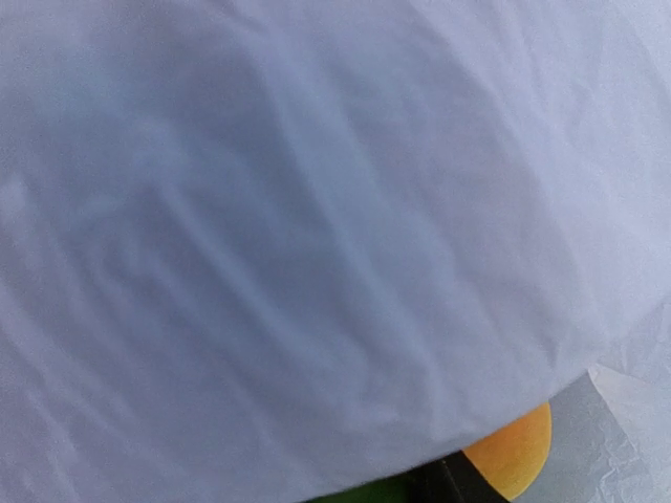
- camera-nearest of the spot at (593, 458) and the spot at (482, 458): the spot at (482, 458)
- depth at the spot at (622, 437): 17.2 centimeters
- the spot at (593, 399) observed depth: 17.1 centimeters
- camera depth of the spot at (588, 420): 16.7 centimeters
- viewer distance to the spot at (620, 454): 16.9 centimeters
